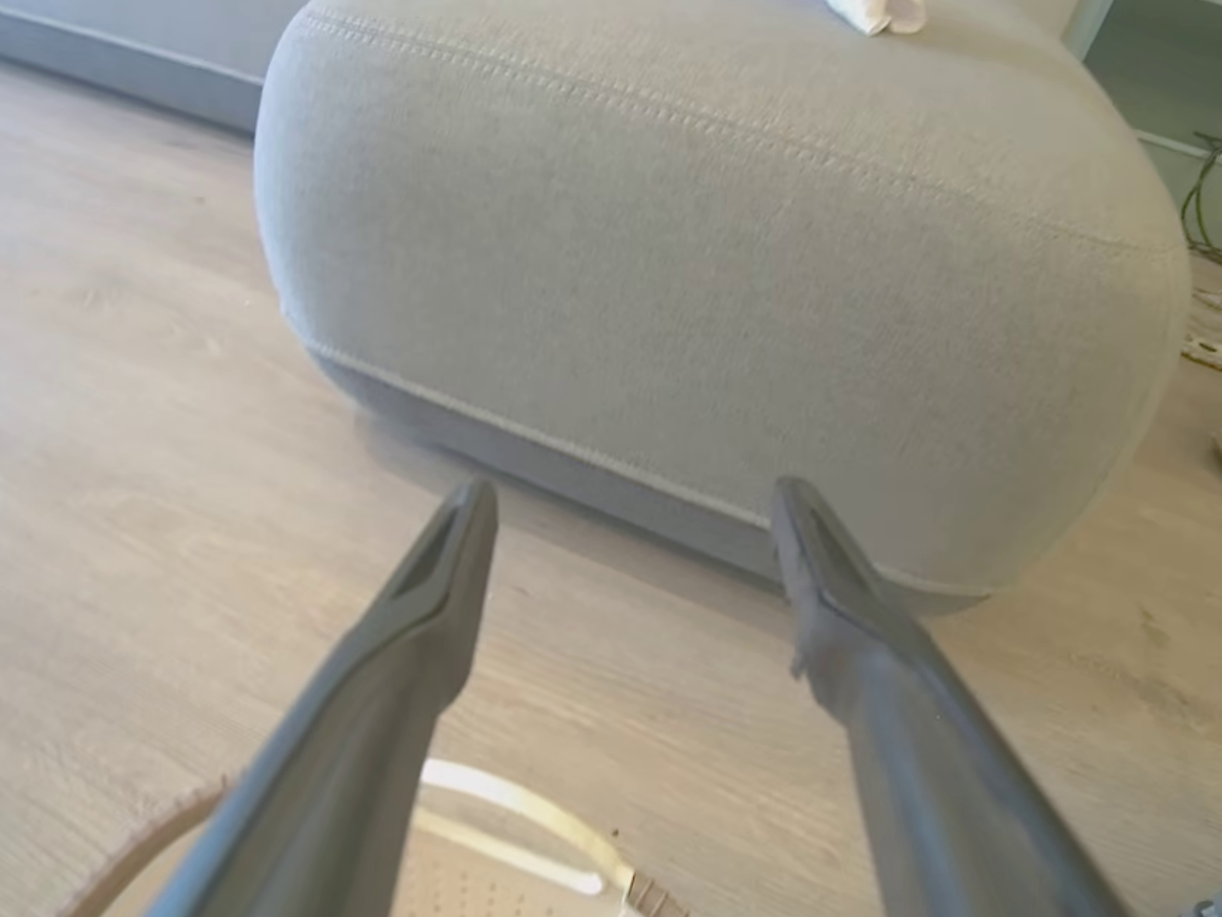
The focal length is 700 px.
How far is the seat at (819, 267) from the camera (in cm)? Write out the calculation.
Physical size ≈ 54.1 cm
Edges: (257, 144), (1180, 346)
Size in the image = sqrt((1180 - 257)^2 + (346 - 144)^2) = 945 px
Distance from the camera = focal length * physical size / size in the image = 700 * 54.1 / 945 = 40.1 cm
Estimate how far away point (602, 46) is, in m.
0.387
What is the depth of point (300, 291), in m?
0.486
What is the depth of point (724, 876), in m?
0.400
